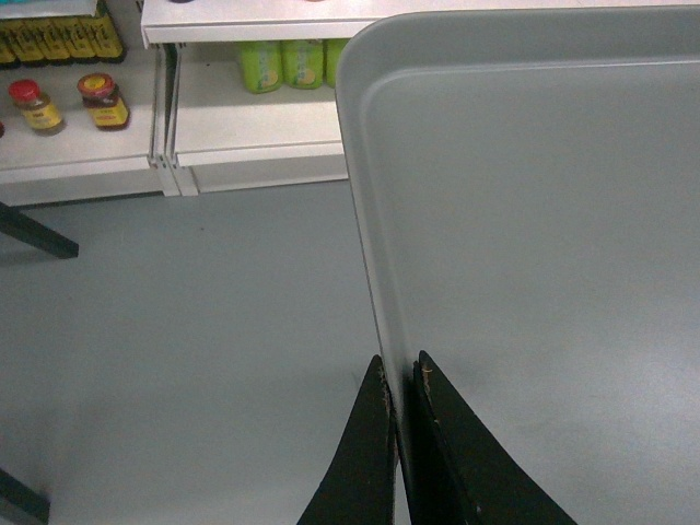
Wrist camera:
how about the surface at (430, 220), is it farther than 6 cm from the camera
yep
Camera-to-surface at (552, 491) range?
8.4 cm
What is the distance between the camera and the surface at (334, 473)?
6.6 cm
